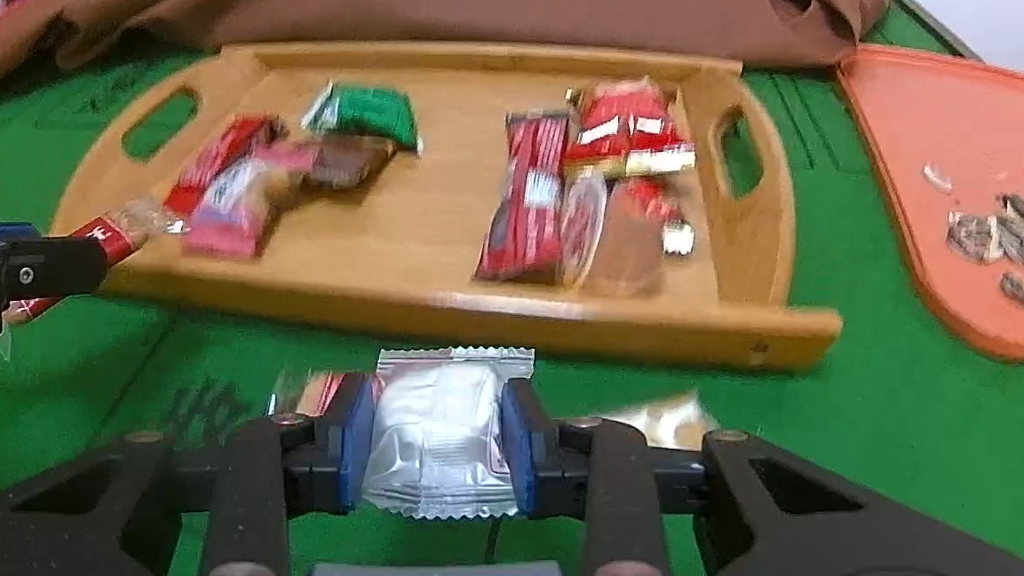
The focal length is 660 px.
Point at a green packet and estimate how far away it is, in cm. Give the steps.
Location: (364, 111)
Edge pixels: (310, 103), (414, 122)
Apparent size = √((414 - 310)² + (122 - 103)²) = 106 px
Physical size ≈ 6.1 cm
Distance from the camera = focal length × physical size / apparent size = 660 × 6.1 / 106 = 38.0 cm
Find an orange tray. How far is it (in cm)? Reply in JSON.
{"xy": [966, 119], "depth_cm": 37.7}
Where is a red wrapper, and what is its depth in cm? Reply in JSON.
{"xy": [522, 243], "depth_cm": 26.9}
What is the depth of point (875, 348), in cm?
23.4
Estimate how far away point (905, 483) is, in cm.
18.1
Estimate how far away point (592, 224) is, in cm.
24.3
